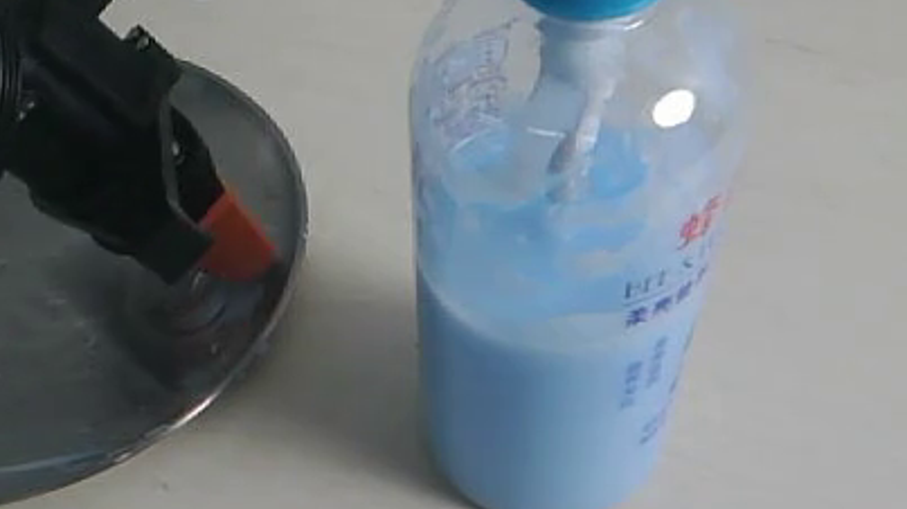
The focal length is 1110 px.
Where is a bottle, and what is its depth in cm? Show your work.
Pixel: (577, 269)
Edges: (412, 170), (732, 170)
Apparent size = 732 − 412 = 320 px
True size ≈ 8.0 cm
Depth = focal length × true size ÷ apparent size = 1110 × 8.0 ÷ 320 = 27.8 cm
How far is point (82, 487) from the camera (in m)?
0.413
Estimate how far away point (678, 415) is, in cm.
41.3
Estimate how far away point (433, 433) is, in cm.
39.2
